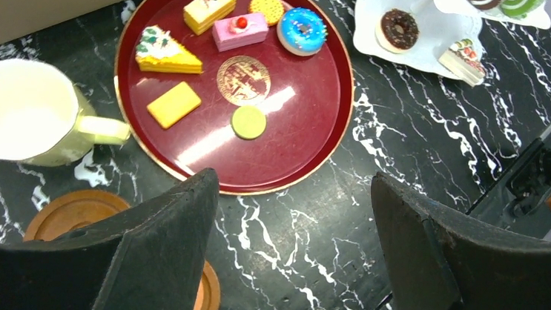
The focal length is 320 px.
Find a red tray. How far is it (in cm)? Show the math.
Location: (305, 96)
Endpoints: (115, 81), (352, 81)
Span in pixels = 352 - 115 = 237 px
Actual span ≈ 30.2 cm
Distance from the camera = focal length * actual span / span in pixels = 320 * 30.2 / 237 = 40.8 cm
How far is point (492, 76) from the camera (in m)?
0.58
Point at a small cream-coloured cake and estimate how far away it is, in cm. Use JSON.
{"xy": [213, 4], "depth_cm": 39.7}
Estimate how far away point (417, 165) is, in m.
0.49
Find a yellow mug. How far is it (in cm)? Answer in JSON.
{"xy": [47, 128], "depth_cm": 25.7}
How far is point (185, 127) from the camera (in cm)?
39.4
